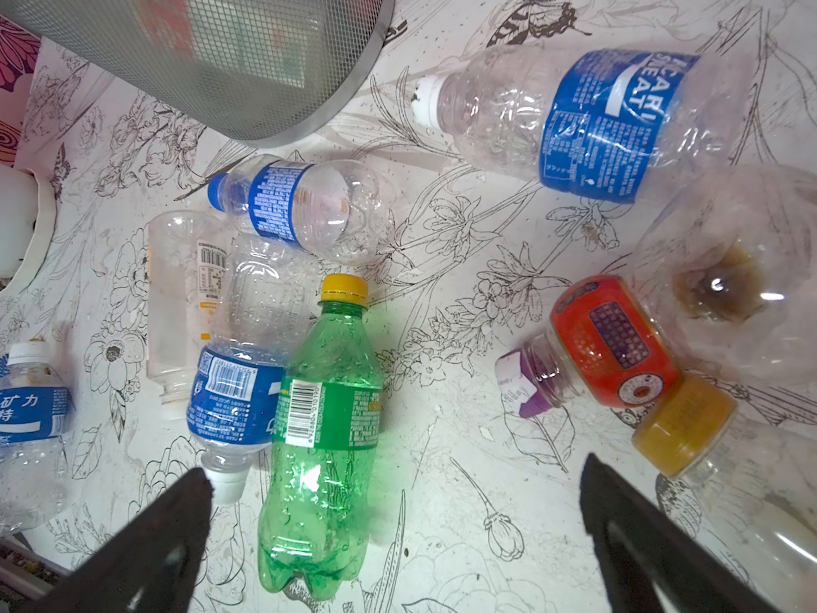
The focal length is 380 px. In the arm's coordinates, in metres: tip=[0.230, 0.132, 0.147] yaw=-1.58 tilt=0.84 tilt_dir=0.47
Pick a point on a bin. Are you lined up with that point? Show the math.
Bin: at (214, 30)
Where the gripper would land if lowered straight down: (510, 430)
Offset right in the picture ≈ -0.133 m
Offset up in the picture ≈ 0.212 m
Picture right, in the arm's axes = (cos(yaw), sin(yaw)) = (cos(-1.58), sin(-1.58)) = (-0.009, -1.000)
Picture up, in the arm's axes = (-sin(yaw), cos(yaw)) = (1.000, -0.009)
Move = offset right * picture right + offset up * picture up = -0.133 * (-0.009, -1.000) + 0.212 * (1.000, -0.009) = (0.213, 0.131) m
Target = tip + move = (0.230, 0.132) + (0.213, 0.131) = (0.443, 0.263) m
Distance to move = sqrt(0.213^2 + 0.131^2) = 0.250 m
Lined up (within 0.02 m)? 0.250 >= 0.02, so no
